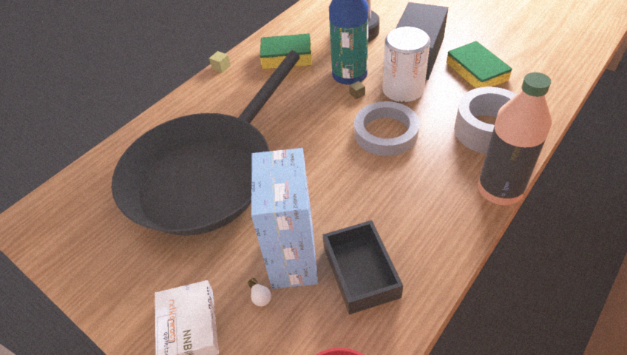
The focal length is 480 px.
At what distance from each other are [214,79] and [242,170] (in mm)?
260

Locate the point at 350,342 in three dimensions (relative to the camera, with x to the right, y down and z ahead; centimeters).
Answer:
(4.5, 19.8, 58.3)

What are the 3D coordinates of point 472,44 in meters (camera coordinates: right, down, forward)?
(0.301, -0.250, 0.914)

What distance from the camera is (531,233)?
1.761 m

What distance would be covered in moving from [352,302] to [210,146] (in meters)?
0.379

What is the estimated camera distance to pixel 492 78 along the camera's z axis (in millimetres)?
855

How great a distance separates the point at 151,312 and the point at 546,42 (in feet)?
2.815

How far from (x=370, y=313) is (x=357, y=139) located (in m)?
0.300

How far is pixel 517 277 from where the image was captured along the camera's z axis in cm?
164.9

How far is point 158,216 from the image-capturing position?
2.381 ft

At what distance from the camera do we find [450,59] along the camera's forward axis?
907 millimetres

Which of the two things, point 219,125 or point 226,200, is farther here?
point 219,125

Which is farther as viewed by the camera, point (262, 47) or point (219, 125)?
point (262, 47)

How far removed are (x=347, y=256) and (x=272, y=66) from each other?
1.489 ft

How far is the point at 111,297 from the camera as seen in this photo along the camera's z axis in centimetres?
64.6

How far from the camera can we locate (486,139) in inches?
29.32

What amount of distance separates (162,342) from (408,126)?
0.498m

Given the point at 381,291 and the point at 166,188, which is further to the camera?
the point at 166,188

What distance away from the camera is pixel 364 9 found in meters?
0.806

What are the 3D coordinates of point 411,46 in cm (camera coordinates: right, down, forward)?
(15.8, -21.2, 78.3)

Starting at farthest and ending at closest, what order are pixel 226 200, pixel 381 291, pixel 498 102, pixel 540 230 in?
1. pixel 540 230
2. pixel 498 102
3. pixel 226 200
4. pixel 381 291

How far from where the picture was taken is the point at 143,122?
0.876m

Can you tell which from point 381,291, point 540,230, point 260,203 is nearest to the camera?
point 260,203
